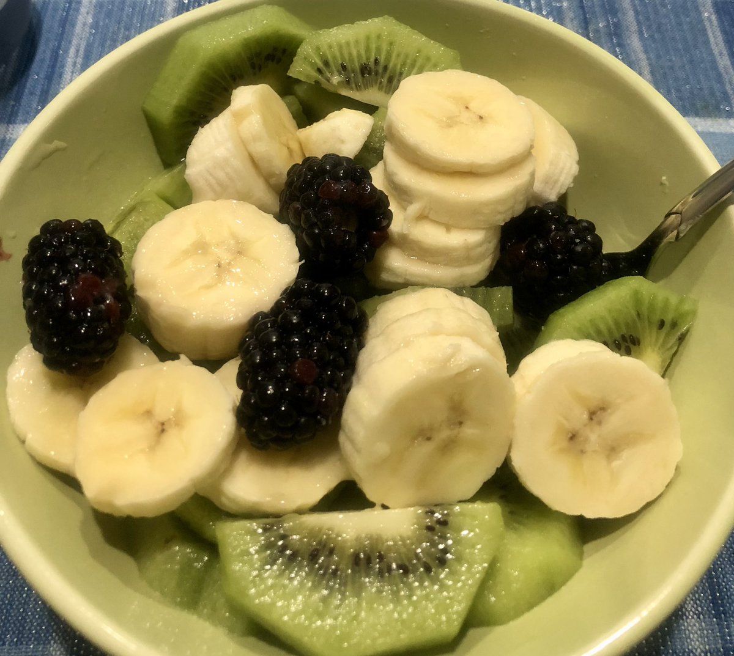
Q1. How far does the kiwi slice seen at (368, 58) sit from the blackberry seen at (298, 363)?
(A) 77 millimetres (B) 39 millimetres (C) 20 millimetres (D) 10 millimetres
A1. (A)

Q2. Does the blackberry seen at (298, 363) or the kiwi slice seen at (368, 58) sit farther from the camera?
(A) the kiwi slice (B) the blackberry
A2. (A)

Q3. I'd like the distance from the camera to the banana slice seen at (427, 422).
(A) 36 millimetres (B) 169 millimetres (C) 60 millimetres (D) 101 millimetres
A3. (B)

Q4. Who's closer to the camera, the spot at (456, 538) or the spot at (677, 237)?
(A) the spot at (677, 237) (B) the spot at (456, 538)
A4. (B)

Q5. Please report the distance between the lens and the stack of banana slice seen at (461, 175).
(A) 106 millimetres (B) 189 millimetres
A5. (B)

